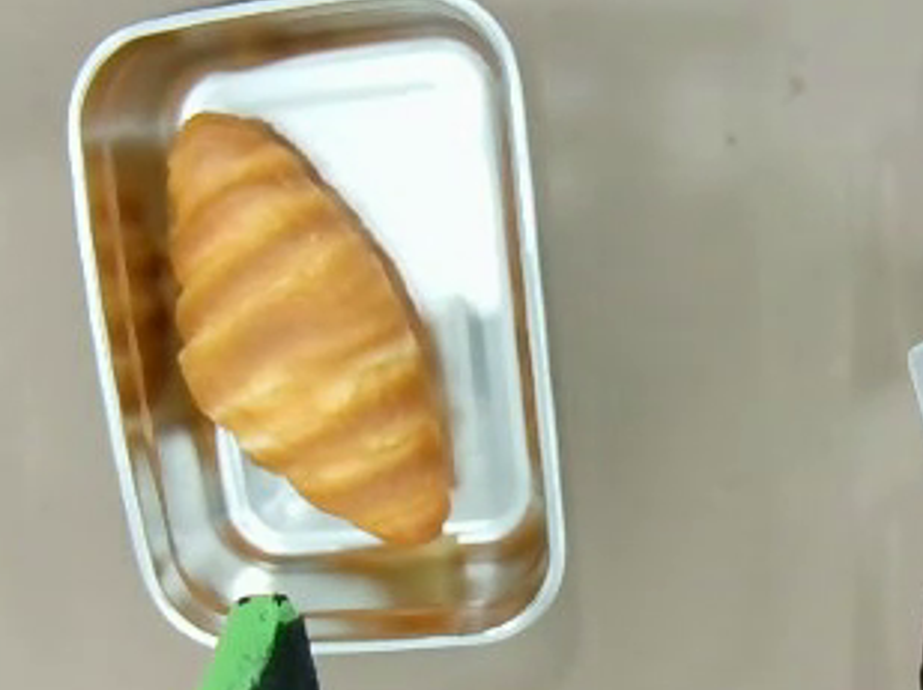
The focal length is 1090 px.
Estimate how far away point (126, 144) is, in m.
0.296
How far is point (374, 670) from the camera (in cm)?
36.7
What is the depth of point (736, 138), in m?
0.327
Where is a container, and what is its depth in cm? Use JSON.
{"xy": [389, 82], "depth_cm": 32.0}
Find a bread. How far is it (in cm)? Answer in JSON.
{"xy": [309, 359], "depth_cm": 29.5}
